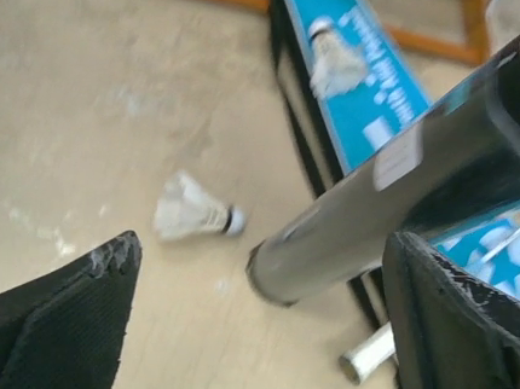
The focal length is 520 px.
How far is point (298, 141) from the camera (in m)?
0.592
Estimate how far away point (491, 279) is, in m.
0.600
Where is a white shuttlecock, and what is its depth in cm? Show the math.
Pixel: (340, 71)
Endpoints: (314, 58), (362, 56)
Size in the image = sqrt((362 - 314)**2 + (58 - 56)**2) = 48 px
Actual size ~ 5.2 cm
Depth = focal length * actual size / size in the image = 520 * 5.2 / 48 = 56.3 cm
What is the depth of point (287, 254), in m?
0.431
